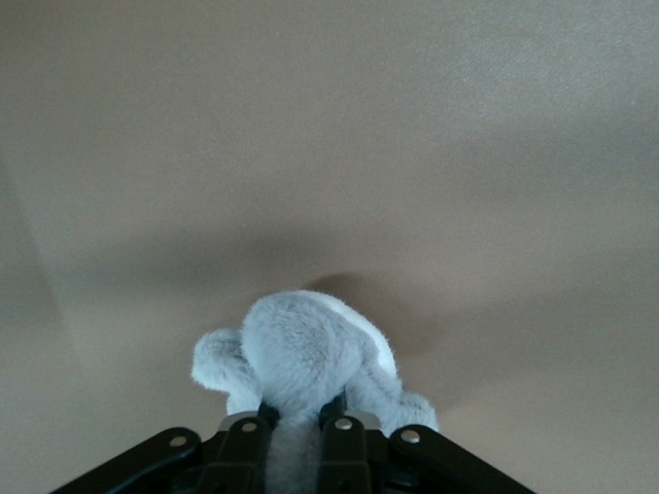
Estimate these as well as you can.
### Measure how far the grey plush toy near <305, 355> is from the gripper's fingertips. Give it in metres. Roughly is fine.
0.05

